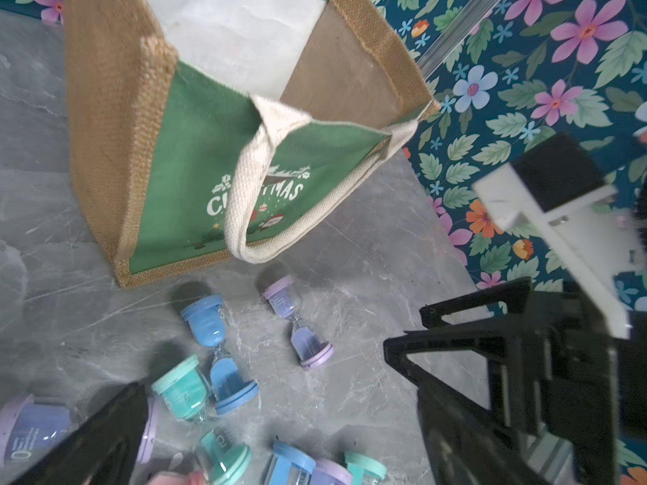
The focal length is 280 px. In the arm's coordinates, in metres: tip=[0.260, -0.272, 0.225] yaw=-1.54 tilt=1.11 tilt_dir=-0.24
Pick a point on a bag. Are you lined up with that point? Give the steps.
Bag: pixel (210, 172)
Where the gripper would land if it went straight down: (182, 417)
Gap right in the picture ≈ -0.032 m (as if seen from straight overhead; perspective puts the point's pixel right of the landing spot)
Gap up in the picture ≈ 0.136 m
Picture right, in the arm's axes = (cos(yaw), sin(yaw)) = (cos(-1.54), sin(-1.54)) = (0.031, -1.000)
Picture up, in the arm's axes = (-sin(yaw), cos(yaw)) = (1.000, 0.031)
Move = gap right * picture right + gap up * picture up = -0.032 * (0.031, -1.000) + 0.136 * (1.000, 0.031) = (0.135, 0.036) m
Target = tip + move = (0.260, -0.272) + (0.135, 0.036) = (0.395, -0.236) m
Distance to move = sqrt(0.135^2 + 0.036^2) = 0.140 m
Lined up (within 0.02 m)? 0.140 >= 0.02, so no
